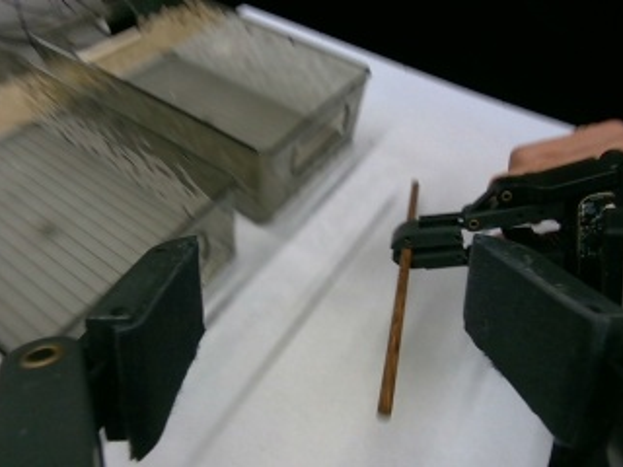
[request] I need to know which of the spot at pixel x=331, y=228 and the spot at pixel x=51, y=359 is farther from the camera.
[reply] The spot at pixel x=331, y=228.
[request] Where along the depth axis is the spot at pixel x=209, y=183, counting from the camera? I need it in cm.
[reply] 28.7 cm.
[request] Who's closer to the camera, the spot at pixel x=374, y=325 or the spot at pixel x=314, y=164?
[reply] The spot at pixel x=374, y=325.
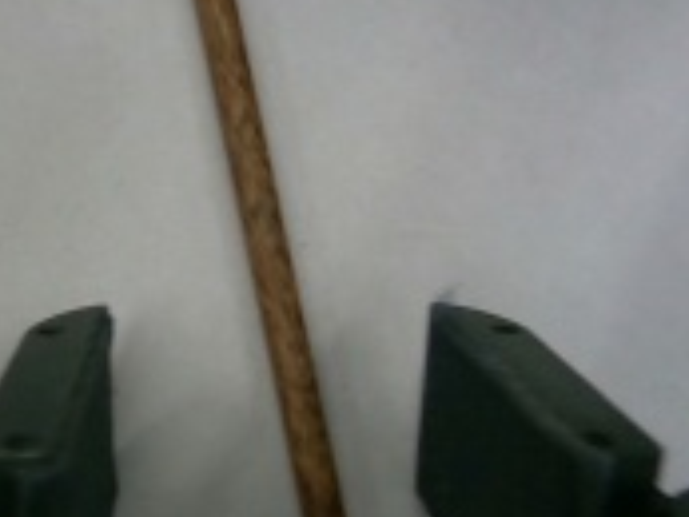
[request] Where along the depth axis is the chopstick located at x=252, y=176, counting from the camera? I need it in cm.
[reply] 12.1 cm.
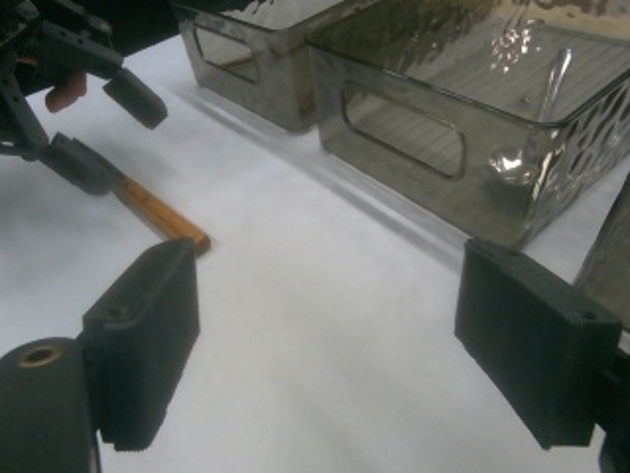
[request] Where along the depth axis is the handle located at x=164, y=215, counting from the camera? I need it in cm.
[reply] 25.6 cm.
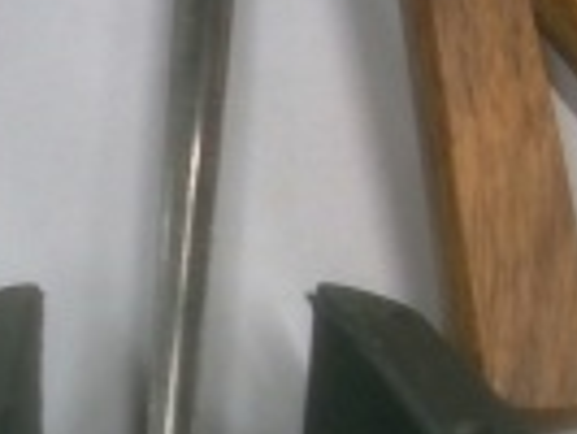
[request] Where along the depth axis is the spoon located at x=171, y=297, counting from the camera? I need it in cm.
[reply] 11.8 cm.
